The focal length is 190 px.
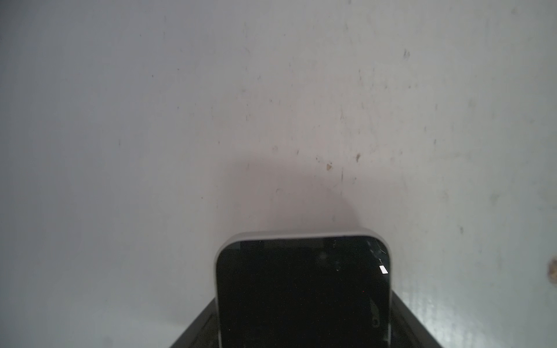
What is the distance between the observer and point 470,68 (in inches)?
3.68

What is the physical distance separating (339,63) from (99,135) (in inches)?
5.74

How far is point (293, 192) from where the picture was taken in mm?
103

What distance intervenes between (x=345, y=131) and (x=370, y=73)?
0.099 feet

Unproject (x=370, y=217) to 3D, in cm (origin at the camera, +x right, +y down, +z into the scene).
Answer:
(3.6, 1.3, 9.8)

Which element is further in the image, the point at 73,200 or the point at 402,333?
the point at 73,200

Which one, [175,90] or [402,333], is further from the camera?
[175,90]

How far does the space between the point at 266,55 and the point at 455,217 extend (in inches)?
4.84

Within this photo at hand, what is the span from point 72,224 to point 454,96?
22.3 centimetres

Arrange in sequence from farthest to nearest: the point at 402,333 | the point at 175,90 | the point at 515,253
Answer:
1. the point at 175,90
2. the point at 515,253
3. the point at 402,333

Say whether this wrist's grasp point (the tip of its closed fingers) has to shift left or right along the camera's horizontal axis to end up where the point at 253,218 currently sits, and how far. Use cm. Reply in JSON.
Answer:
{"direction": "left", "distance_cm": 2.4}

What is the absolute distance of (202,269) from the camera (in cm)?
11.0

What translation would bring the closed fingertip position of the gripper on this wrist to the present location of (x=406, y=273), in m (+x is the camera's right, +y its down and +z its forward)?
(0.054, -0.012, 0.003)

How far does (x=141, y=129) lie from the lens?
0.114 metres

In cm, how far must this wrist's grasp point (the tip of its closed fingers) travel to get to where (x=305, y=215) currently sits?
3.9

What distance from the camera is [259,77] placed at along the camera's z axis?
0.349ft

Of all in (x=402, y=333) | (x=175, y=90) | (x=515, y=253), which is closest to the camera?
(x=402, y=333)

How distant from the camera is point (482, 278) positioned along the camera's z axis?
0.092 metres

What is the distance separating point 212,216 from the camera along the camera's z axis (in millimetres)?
109

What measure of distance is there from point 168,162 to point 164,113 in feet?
0.089

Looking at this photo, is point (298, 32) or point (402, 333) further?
point (298, 32)

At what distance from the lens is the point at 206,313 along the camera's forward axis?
75 millimetres

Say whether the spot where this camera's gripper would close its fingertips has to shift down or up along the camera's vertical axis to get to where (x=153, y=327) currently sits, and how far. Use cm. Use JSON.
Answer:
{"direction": "down", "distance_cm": 2.5}

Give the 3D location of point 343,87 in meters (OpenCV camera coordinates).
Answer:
(0.023, -0.049, 0.101)

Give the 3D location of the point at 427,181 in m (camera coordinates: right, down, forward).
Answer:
(0.062, -0.004, 0.095)

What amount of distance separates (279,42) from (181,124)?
0.070 m

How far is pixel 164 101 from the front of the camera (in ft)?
0.371
